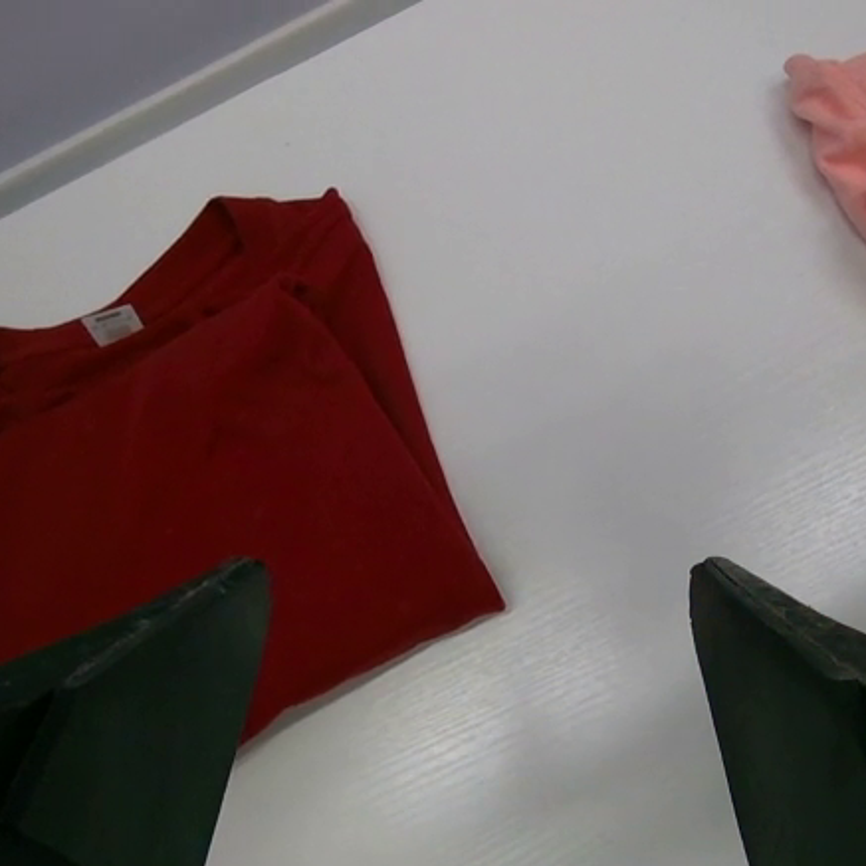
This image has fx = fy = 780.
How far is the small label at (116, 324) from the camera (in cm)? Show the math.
Physical size ≈ 2.5 cm
Opposite edges: (90, 333), (137, 317)
Size in pixels = √((137 − 90)² + (333 − 317)²) = 50 px
Distance from the camera = focal length × physical size ÷ size in pixels = 780 × 2.5 ÷ 50 = 39.0 cm
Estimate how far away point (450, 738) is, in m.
0.336
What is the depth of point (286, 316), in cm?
35.7
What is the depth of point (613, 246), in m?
0.393
